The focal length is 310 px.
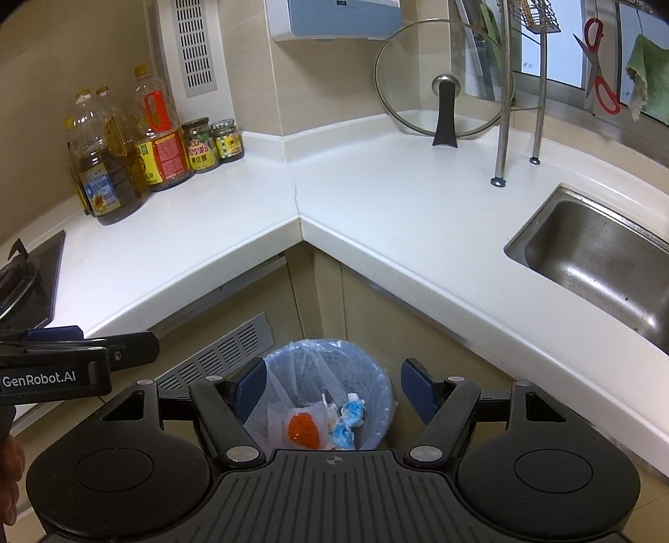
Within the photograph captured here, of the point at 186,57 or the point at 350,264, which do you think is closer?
the point at 350,264

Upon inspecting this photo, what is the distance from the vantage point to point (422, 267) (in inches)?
12.24

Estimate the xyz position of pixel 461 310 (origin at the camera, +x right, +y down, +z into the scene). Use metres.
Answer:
(0.120, 0.021, 0.271)

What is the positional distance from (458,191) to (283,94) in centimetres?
37.5

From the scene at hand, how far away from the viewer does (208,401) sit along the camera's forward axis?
79 millimetres

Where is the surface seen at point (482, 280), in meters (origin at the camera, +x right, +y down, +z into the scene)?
(0.152, -0.008, 0.290)

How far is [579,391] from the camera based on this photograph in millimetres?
191

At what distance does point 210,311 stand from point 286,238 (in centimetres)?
14.7

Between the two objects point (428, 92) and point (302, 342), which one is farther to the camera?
point (428, 92)

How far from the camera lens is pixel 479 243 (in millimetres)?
338

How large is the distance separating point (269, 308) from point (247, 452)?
0.439 m

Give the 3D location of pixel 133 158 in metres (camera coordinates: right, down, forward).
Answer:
(-0.432, -0.283, 0.536)

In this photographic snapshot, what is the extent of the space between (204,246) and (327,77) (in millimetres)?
454

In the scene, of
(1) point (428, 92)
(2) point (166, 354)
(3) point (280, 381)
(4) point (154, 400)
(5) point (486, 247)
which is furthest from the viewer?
(1) point (428, 92)

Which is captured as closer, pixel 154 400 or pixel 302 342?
pixel 154 400

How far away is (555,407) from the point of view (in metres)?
0.065

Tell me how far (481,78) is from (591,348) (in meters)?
0.732

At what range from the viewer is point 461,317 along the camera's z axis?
0.895ft

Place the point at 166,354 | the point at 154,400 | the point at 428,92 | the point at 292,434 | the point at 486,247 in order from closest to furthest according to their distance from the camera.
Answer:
the point at 154,400 < the point at 486,247 < the point at 166,354 < the point at 292,434 < the point at 428,92

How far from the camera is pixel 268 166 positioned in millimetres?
610

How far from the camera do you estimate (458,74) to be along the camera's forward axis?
2.104ft

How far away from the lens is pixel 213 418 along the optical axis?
0.071 meters

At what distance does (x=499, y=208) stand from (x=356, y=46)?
0.488 m
